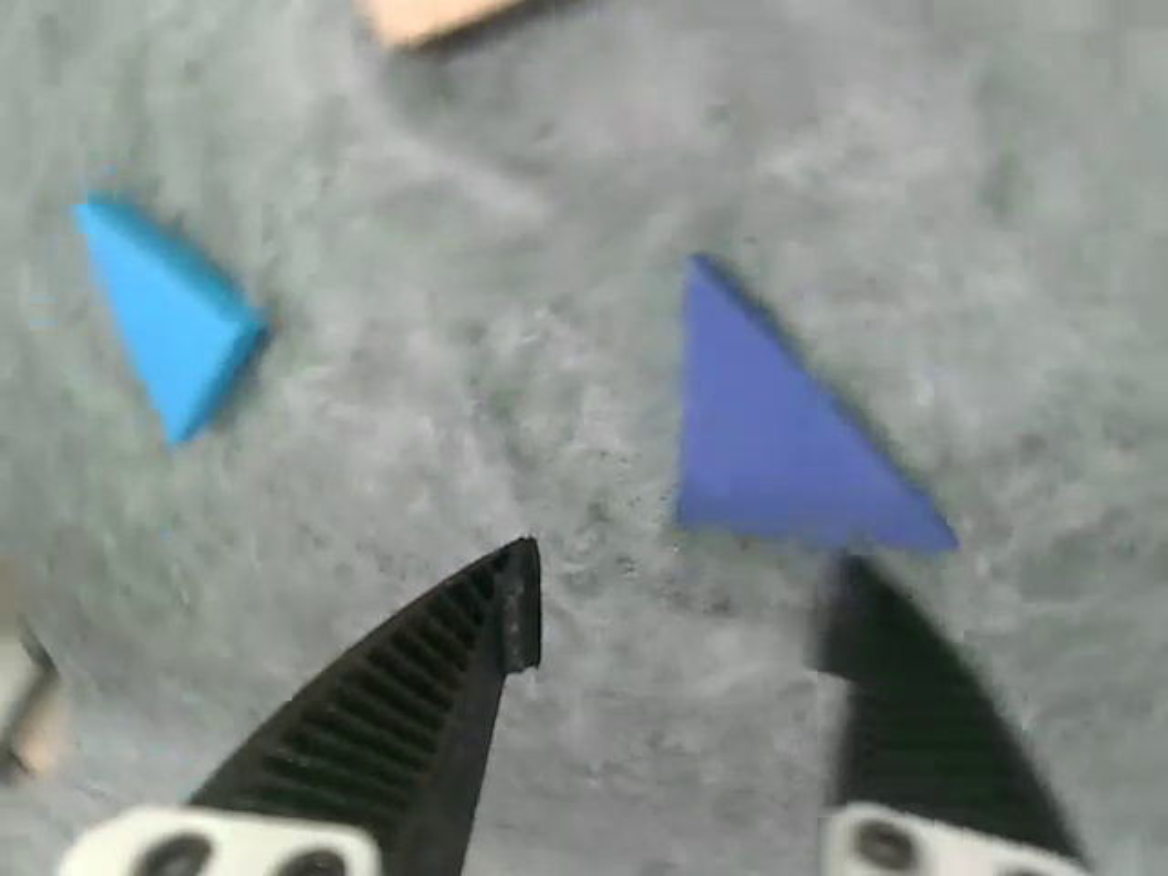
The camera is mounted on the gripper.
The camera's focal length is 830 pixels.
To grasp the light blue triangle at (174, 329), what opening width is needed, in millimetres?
Roughly 21mm.
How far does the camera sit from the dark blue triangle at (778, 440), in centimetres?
Roughly 14.3cm.
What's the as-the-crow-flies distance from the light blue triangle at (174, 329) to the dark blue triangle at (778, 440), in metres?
Roughly 0.106m.
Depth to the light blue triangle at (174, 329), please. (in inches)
Roughly 5.7in.
